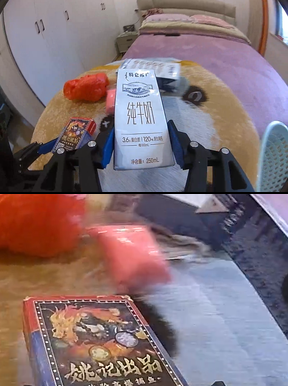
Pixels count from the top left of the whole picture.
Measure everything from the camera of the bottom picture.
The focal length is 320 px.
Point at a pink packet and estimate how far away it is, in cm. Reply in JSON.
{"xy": [133, 258], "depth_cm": 21.3}
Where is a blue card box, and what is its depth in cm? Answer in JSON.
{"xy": [110, 382], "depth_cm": 11.8}
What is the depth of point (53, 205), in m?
0.19
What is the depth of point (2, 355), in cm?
15.9
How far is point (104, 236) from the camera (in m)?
0.22
